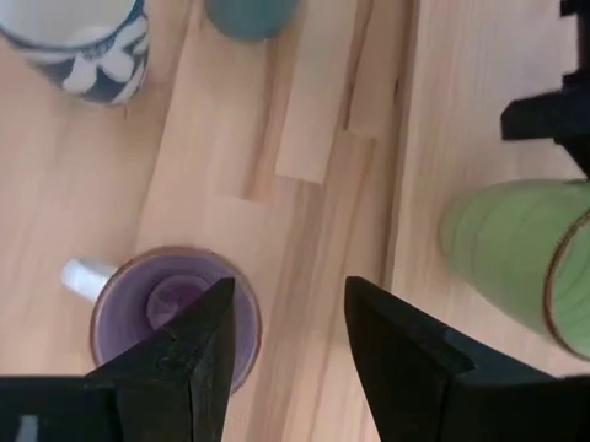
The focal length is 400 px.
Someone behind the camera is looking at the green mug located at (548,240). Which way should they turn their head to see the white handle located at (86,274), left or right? Left.
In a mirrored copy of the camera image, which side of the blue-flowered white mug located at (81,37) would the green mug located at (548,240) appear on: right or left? Left.
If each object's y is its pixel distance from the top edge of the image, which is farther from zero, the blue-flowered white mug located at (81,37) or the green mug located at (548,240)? The green mug.
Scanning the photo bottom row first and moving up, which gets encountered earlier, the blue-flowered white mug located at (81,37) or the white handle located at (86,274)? The white handle.
